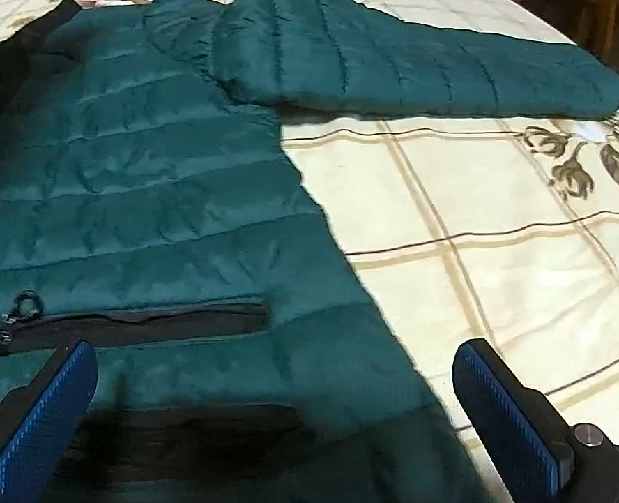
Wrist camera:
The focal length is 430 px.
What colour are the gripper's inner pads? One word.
Blue
How much farther into the scene does the spot at pixel (502,54) lie than the dark green quilted jacket at (140,171)? (Unit: inches)
5.4in
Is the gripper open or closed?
The gripper is open.
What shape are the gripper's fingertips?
Rounded at the ends
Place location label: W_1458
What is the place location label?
The place location label is W_1458.
I'd like to know which is nearer the camera: the spot at pixel (475,374) or the spot at (578,254).
the spot at pixel (475,374)
